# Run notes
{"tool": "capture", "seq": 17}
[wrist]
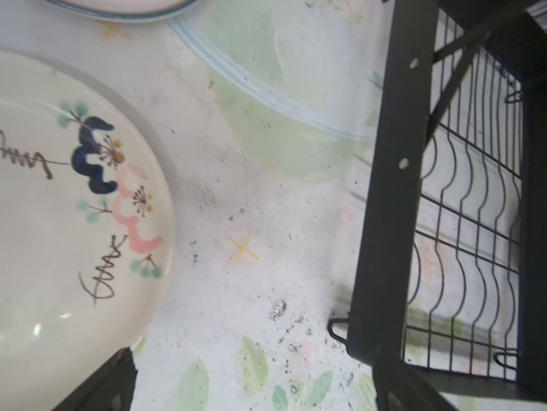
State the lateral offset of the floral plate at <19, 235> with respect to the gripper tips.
Left by 14.4 cm
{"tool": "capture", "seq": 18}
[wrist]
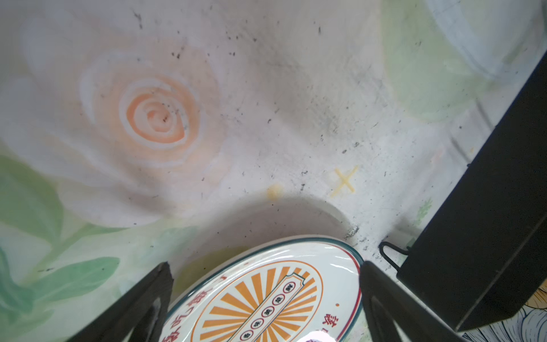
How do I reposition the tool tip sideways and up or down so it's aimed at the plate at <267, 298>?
Right by 0.1 cm, down by 7.3 cm
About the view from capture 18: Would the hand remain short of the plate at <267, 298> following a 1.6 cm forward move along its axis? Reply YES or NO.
YES
